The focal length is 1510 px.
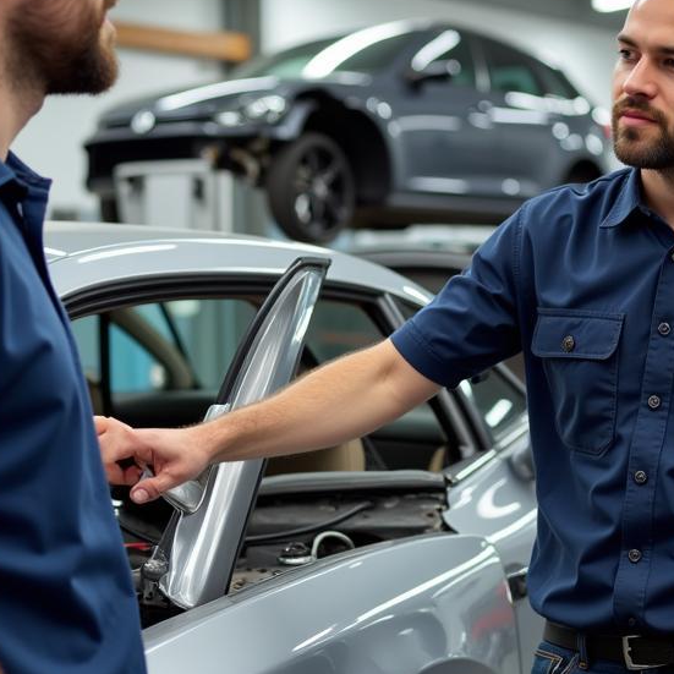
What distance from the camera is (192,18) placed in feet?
49.2

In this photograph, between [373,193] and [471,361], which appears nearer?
[471,361]

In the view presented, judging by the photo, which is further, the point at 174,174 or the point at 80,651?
the point at 174,174

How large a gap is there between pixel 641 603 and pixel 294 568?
0.66 meters

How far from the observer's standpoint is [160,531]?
8.89 ft

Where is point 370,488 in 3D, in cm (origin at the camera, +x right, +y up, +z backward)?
(7, -30, -300)

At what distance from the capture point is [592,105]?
11.3 m

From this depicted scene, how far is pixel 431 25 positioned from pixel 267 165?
6.12 ft

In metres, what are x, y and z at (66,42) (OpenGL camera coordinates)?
(-0.23, 0.25, -1.27)

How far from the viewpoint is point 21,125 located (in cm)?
130

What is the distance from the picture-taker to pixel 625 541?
2.06 meters

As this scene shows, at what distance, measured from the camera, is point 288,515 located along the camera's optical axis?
293 centimetres

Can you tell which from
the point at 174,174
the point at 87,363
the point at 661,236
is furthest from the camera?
the point at 174,174

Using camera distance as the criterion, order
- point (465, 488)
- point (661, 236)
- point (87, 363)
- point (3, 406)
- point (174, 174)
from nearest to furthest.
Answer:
point (3, 406)
point (661, 236)
point (465, 488)
point (87, 363)
point (174, 174)

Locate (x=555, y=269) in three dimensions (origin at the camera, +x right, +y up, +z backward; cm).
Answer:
(32, 10, -224)

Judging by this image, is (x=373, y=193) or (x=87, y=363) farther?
(x=373, y=193)

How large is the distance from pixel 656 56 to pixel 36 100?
1.13m

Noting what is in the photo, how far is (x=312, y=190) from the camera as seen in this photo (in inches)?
347

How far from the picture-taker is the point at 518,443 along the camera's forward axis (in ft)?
10.8

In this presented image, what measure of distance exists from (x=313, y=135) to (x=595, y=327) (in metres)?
6.83

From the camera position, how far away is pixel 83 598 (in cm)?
119

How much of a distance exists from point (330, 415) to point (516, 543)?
33.1 inches

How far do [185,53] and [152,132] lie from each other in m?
6.08
